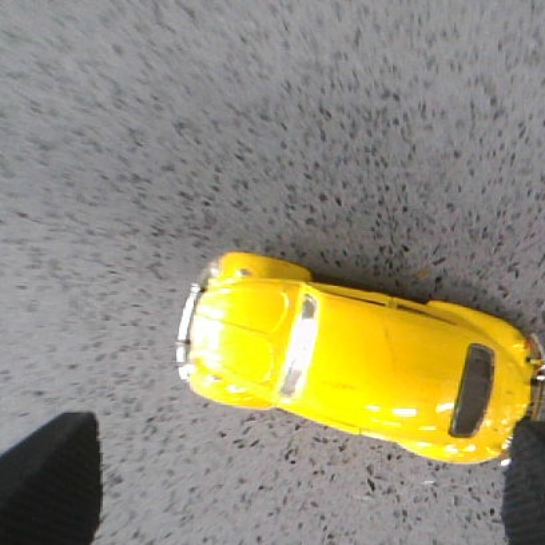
- Work out how long the yellow beetle is.
A. 3.7cm B. 10.8cm C. 2.2cm D. 6.3cm
- B
- Any idea how wide the yellow beetle is?
A. 1.8cm B. 4.0cm
- B
- Find the depth of the yellow beetle.
A. 17.5cm B. 9.6cm
- A
